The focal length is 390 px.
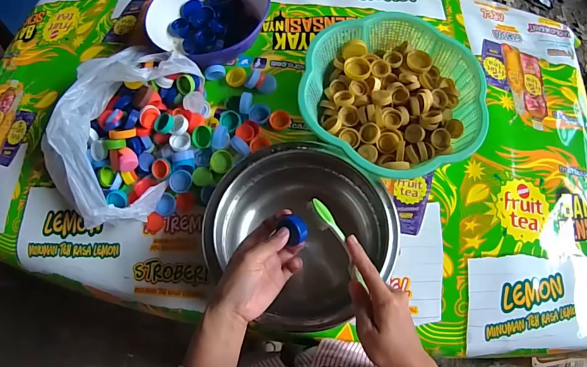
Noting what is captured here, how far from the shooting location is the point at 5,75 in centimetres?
68.0

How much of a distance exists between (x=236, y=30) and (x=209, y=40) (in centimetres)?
5.3

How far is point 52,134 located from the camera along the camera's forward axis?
0.459m

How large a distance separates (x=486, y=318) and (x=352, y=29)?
463 millimetres

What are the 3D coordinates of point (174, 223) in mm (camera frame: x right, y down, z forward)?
(-169, 57, 533)

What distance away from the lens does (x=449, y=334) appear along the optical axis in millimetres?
466

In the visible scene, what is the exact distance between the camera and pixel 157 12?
0.587 m

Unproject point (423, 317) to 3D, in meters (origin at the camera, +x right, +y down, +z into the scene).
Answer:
(0.171, 0.180, 0.476)

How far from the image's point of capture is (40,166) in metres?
0.569

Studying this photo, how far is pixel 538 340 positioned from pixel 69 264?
705 millimetres

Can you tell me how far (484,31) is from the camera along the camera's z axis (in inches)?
25.11

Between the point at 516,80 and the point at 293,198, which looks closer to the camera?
the point at 293,198

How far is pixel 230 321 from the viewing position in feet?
1.196

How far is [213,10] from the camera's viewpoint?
2.084ft

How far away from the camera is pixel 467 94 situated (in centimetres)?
53.0

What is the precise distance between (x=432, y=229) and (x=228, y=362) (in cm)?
32.3

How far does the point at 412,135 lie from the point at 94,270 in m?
0.502

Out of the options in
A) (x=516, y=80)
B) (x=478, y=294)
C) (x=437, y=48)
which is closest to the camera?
(x=478, y=294)

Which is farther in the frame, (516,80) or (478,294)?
(516,80)

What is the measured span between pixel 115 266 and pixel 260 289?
0.260 m

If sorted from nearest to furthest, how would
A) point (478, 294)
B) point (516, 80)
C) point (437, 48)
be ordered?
point (478, 294)
point (437, 48)
point (516, 80)

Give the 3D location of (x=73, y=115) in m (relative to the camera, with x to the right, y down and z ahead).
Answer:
(-0.326, -0.099, 0.501)
